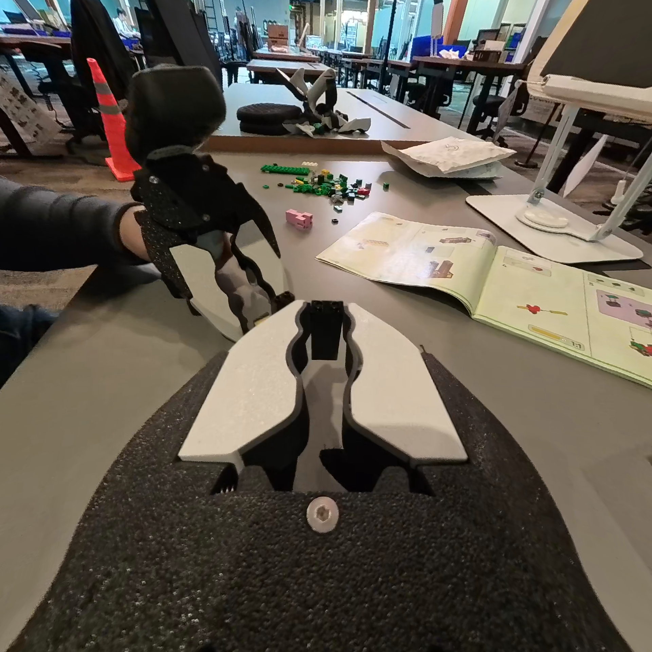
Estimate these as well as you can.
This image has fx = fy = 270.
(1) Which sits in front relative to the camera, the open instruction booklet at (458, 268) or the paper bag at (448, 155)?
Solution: the open instruction booklet
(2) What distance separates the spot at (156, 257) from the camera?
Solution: 20.3 centimeters
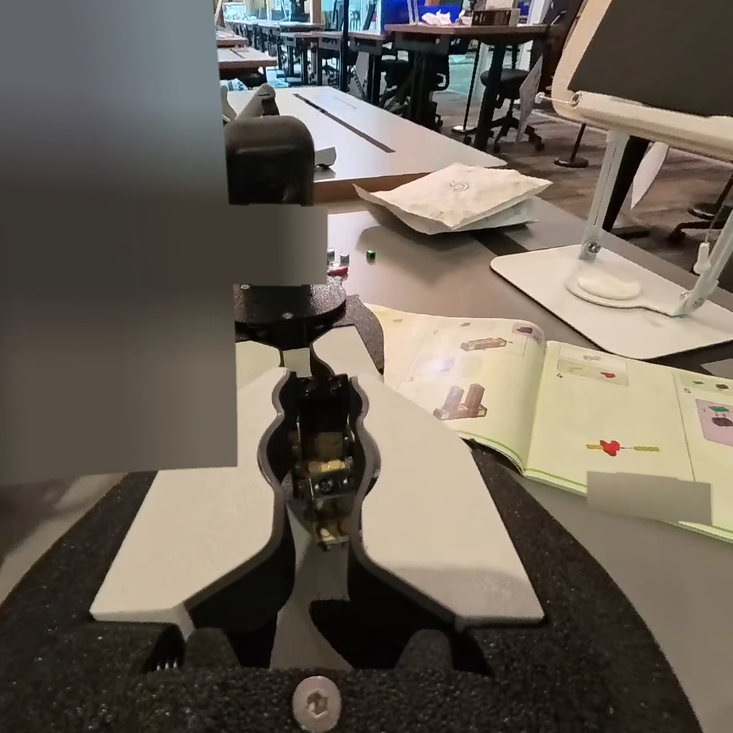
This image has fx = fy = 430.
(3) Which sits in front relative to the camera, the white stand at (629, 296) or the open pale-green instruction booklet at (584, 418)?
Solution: the open pale-green instruction booklet
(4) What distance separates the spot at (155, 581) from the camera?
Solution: 6.0 centimeters
